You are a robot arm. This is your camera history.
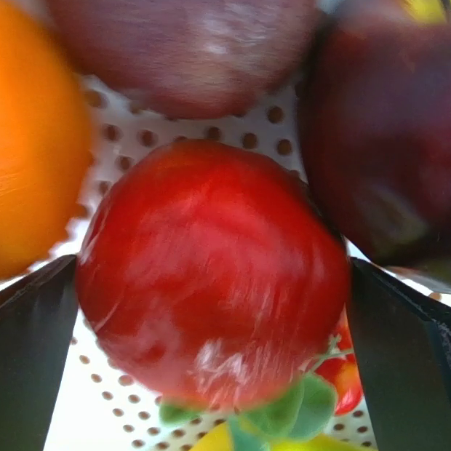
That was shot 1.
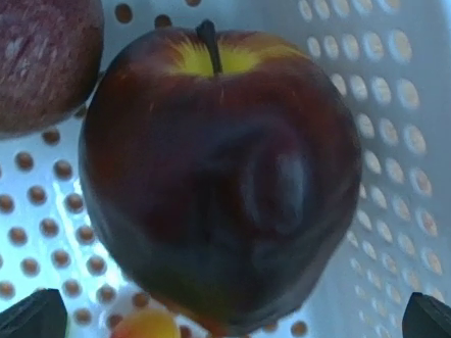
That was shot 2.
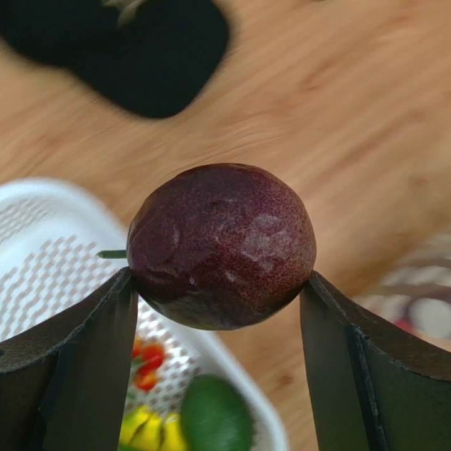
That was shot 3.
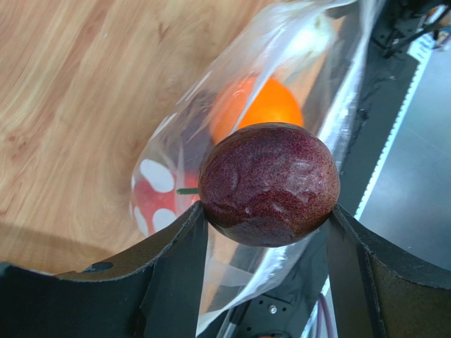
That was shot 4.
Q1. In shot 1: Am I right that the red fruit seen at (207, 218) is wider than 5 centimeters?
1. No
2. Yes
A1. 2.

